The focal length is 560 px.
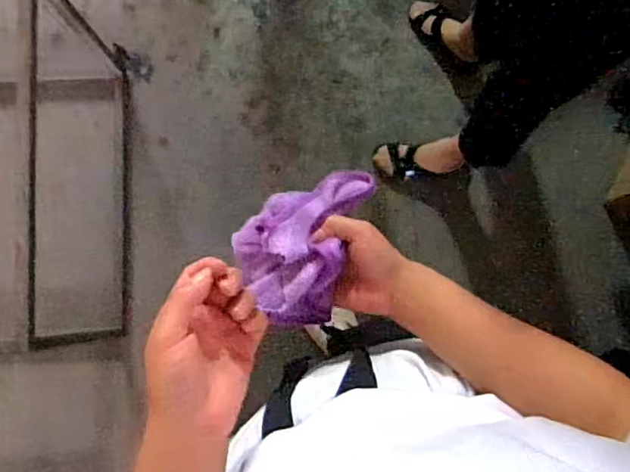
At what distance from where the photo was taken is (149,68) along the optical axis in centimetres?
140.6

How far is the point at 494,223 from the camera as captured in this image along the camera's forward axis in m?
1.25

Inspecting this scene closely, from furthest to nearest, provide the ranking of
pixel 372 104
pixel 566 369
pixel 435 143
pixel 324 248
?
pixel 372 104, pixel 435 143, pixel 324 248, pixel 566 369

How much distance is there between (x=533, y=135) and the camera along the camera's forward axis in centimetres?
111.4

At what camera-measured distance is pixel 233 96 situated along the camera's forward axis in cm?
141.0

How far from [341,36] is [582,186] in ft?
2.24

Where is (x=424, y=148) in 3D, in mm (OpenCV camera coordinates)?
(249, -199, 1281)

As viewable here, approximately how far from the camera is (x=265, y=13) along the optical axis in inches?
55.49

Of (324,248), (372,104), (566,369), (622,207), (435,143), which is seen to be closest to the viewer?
(566,369)

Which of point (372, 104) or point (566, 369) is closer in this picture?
point (566, 369)

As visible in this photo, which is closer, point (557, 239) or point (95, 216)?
point (557, 239)

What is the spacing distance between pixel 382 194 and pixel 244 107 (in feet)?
1.34

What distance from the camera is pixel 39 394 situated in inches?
52.97

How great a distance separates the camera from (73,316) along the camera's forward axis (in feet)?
4.38

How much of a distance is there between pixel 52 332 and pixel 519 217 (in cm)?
109.2

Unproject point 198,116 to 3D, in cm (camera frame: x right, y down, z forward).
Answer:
(-29.3, -30.2, 141.8)

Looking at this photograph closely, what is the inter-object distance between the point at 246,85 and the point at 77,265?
23.55 inches

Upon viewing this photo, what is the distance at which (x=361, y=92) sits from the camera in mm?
1390

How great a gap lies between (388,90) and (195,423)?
1152 mm

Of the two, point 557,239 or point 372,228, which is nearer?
point 372,228

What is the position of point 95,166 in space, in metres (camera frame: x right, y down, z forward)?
(-0.532, -0.170, 1.366)

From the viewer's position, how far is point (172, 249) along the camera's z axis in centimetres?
138.6
